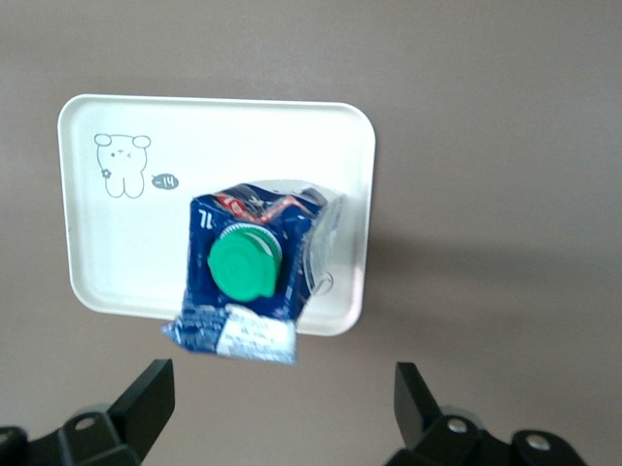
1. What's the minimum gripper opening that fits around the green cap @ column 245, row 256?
3.0 cm
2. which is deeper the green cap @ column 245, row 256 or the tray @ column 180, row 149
The tray
